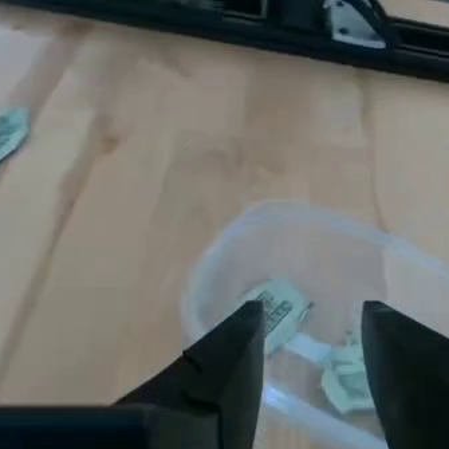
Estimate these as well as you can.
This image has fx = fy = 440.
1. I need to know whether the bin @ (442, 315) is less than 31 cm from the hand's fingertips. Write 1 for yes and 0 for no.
1
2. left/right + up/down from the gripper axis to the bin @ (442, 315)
9.0 cm to the right / 7.1 cm down
